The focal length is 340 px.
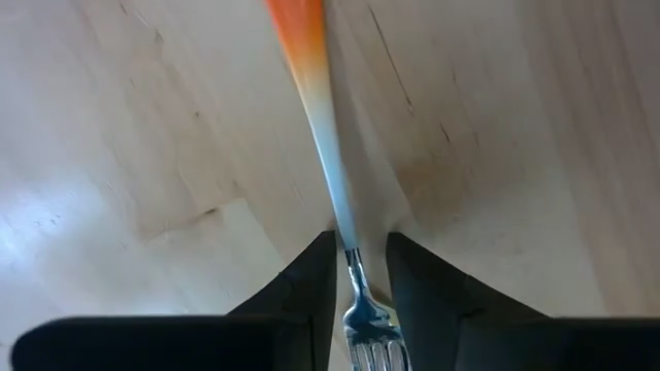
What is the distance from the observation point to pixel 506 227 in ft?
0.279

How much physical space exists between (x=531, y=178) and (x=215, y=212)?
0.081m

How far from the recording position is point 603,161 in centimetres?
7.6

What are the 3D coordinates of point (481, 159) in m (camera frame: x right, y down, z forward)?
(0.035, -0.007, 0.079)

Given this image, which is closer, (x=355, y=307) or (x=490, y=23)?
(x=490, y=23)

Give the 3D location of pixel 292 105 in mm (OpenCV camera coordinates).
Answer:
(-9, -19, 77)

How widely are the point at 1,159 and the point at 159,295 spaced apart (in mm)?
56

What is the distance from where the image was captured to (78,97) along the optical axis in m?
0.081

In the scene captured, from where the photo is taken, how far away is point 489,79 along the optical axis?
7.1cm

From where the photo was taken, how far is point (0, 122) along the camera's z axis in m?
0.085

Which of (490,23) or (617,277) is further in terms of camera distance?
(617,277)

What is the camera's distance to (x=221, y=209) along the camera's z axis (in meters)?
0.090

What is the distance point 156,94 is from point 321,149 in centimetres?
4.1

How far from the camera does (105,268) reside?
0.102 m

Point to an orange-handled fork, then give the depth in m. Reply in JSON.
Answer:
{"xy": [322, 135], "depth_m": 0.080}

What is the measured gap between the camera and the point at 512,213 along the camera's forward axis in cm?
8.3

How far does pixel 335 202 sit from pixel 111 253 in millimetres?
70
